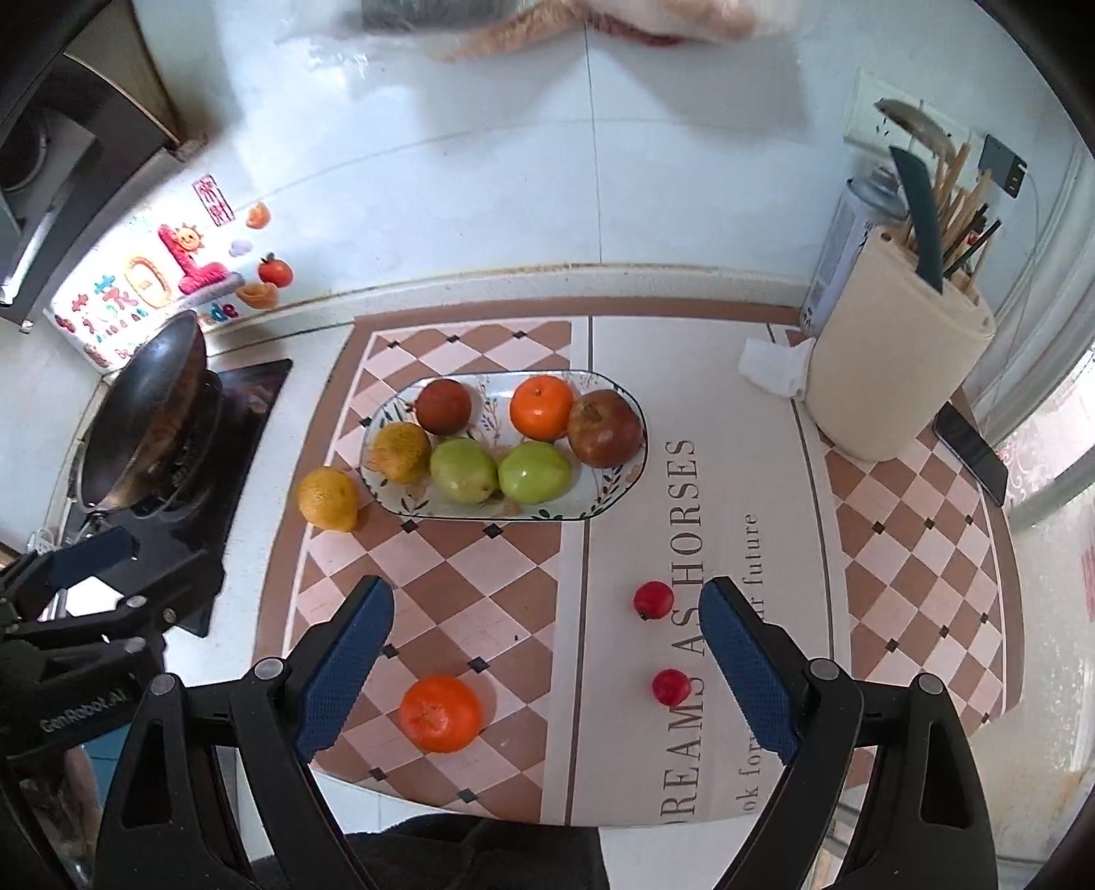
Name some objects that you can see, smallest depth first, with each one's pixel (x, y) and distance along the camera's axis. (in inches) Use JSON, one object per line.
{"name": "small red fruit", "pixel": [671, 687], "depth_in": 11.1}
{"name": "small red fruit", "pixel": [653, 600], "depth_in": 12.4}
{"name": "dark red fruit", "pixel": [603, 430], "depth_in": 13.4}
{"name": "green fruit", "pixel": [534, 472], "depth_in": 13.6}
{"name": "green fruit", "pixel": [460, 469], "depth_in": 13.7}
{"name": "yellow lemon", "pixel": [326, 497], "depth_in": 14.1}
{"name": "yellow lemon", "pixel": [400, 451], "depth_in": 14.3}
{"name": "white oval plate", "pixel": [592, 492], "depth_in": 14.8}
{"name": "dark red fruit", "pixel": [443, 407], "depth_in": 15.3}
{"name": "white tissue", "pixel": [780, 370], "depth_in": 16.3}
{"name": "black gas stove", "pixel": [193, 513], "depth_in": 16.7}
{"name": "small red fruit", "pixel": [274, 271], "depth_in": 18.5}

